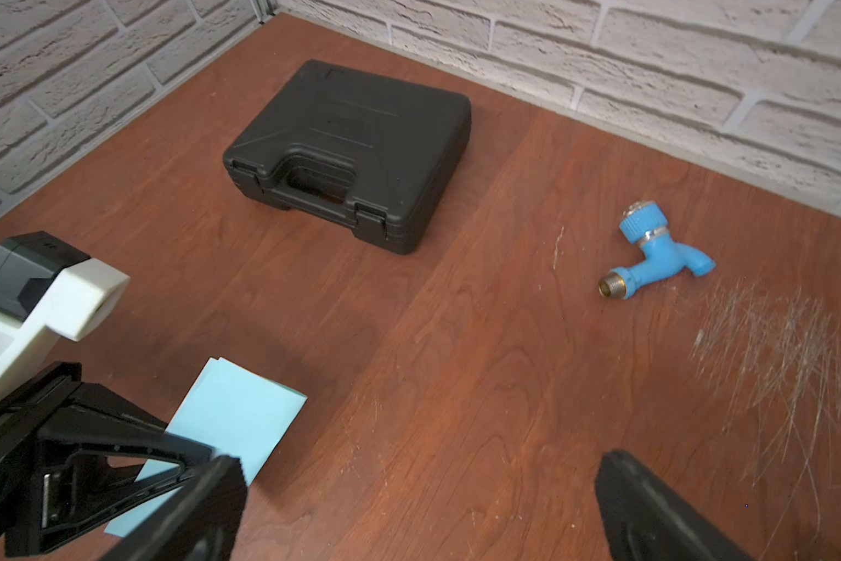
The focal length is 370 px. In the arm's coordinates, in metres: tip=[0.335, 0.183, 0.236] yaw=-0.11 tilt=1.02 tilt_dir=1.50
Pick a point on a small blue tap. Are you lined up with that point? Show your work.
Small blue tap: at (644, 225)
Spot straight below the gripper: (446, 499)
Error right in the picture ≈ 0.199 m
Error up in the picture ≈ 0.215 m
Picture right, in the arm's axes = (cos(yaw), sin(yaw)) = (cos(-0.11), sin(-0.11)) = (0.994, -0.110)
Picture up, in the arm's axes = (-sin(yaw), cos(yaw)) = (0.110, 0.994)
Move = error right × picture right + error up × picture up = 0.199 × (0.994, -0.110) + 0.215 × (0.110, 0.994) = (0.221, 0.192) m
New position = tip + move = (0.335, 0.183) + (0.221, 0.192) = (0.556, 0.375) m
Length of the move = √(0.221² + 0.192²) = 0.293 m
Lined up (within 0.02 m)? 0.293 ≥ 0.02, so no
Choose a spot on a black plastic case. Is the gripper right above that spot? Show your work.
Black plastic case: at (351, 148)
Spot straight below the gripper: (446, 499)
Error right in the picture ≈ -0.091 m
Error up in the picture ≈ 0.294 m
Picture right, in the arm's axes = (cos(yaw), sin(yaw)) = (cos(-0.11), sin(-0.11)) = (0.994, -0.110)
Picture up, in the arm's axes = (-sin(yaw), cos(yaw)) = (0.110, 0.994)
Move = error right × picture right + error up × picture up = -0.091 × (0.994, -0.110) + 0.294 × (0.110, 0.994) = (-0.058, 0.302) m
New position = tip + move = (0.335, 0.183) + (-0.058, 0.302) = (0.277, 0.485) m
Length of the move = √((-0.058)² + 0.302²) = 0.308 m
Lined up (within 0.02 m)? 0.308 ≥ 0.02, so no
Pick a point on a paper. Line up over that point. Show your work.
Paper: at (238, 411)
Spot straight below the gripper: (446, 499)
Error right in the picture ≈ -0.141 m
Error up in the picture ≈ 0.048 m
Picture right, in the arm's axes = (cos(yaw), sin(yaw)) = (cos(-0.11), sin(-0.11)) = (0.994, -0.110)
Picture up, in the arm's axes = (-sin(yaw), cos(yaw)) = (0.110, 0.994)
Move = error right × picture right + error up × picture up = -0.141 × (0.994, -0.110) + 0.048 × (0.110, 0.994) = (-0.135, 0.063) m
New position = tip + move = (0.335, 0.183) + (-0.135, 0.063) = (0.200, 0.246) m
Length of the move = √((-0.135)² + 0.063²) = 0.149 m
Lined up already (within 0.02 m)? 0.149 ≥ 0.02, so no
